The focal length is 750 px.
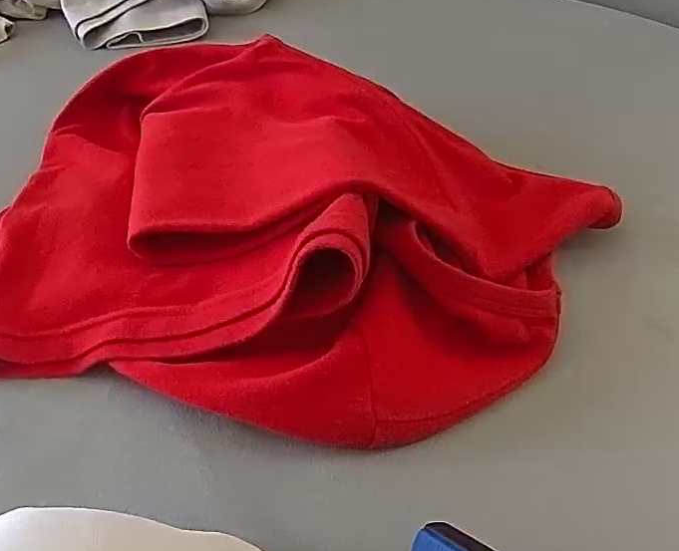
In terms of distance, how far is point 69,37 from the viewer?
53.8 centimetres

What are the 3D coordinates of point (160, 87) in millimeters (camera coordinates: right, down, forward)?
(-101, -112, 417)

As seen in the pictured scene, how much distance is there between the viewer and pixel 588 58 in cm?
53.8

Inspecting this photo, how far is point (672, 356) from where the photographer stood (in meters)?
0.334

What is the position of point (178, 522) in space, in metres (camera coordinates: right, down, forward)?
(-0.057, 0.090, 0.254)

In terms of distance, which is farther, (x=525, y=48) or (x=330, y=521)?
(x=525, y=48)

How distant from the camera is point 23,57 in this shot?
51.6 centimetres

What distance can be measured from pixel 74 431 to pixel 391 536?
12.9 centimetres

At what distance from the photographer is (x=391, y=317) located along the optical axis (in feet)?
0.955

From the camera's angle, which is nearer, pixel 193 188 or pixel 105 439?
pixel 105 439

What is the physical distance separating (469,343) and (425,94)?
0.232 metres

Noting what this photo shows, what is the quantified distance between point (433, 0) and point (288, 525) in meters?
0.472

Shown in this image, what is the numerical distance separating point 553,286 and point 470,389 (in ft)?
0.235

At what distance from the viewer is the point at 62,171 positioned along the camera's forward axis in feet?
1.188

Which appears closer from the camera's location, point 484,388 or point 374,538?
point 374,538

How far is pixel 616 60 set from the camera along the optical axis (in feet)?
1.769

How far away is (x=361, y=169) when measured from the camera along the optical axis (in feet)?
1.020
